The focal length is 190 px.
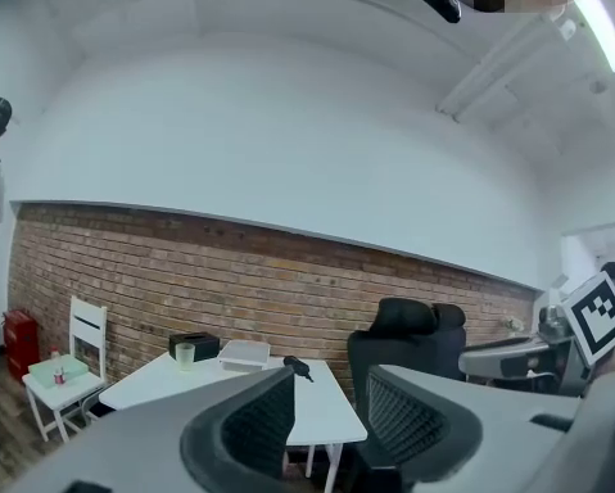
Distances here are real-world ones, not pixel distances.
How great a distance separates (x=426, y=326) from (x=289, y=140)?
119.5 centimetres

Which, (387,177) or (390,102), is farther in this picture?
(390,102)

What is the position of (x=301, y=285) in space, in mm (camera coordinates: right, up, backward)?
(-36, -208, -1016)

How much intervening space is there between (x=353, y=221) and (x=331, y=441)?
0.909 meters

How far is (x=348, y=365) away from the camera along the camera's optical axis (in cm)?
95.6

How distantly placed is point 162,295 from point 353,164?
4.128ft

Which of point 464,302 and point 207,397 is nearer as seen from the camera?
point 207,397

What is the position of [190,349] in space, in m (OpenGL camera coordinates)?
(-0.476, -0.392, -0.651)

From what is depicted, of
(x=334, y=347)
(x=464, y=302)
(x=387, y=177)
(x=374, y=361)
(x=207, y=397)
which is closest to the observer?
(x=207, y=397)

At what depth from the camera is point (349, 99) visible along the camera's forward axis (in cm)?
114.8

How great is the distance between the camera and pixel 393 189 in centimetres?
105.1

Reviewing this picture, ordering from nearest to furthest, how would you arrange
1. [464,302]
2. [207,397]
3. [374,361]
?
1. [207,397]
2. [374,361]
3. [464,302]

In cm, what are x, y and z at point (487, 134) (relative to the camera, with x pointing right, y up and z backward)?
(178.4, 125.0, -139.5)

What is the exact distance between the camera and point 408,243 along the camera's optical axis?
1000 millimetres

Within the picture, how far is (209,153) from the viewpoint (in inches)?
37.09

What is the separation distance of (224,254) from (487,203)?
1.928 m

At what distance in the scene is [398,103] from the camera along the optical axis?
122.3cm

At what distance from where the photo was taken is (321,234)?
3.118ft

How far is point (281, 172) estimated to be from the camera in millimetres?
970

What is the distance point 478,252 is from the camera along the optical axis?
108.2cm

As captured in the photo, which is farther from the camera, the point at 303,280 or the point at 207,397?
the point at 303,280

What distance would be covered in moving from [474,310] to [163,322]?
2.122 metres

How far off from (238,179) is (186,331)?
825 millimetres
